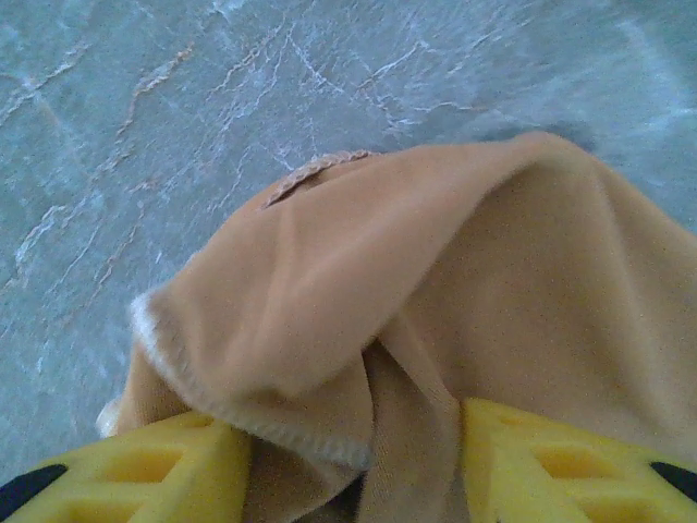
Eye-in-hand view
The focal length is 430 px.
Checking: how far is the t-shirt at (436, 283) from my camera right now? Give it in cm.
8.9 centimeters.
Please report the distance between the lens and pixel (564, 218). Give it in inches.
3.3 inches.
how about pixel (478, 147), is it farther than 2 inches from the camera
Yes.
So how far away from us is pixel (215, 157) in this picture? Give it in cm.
12.2 centimeters.
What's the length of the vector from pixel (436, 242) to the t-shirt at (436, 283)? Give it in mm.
13 millimeters.
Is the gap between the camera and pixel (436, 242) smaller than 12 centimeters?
Yes.
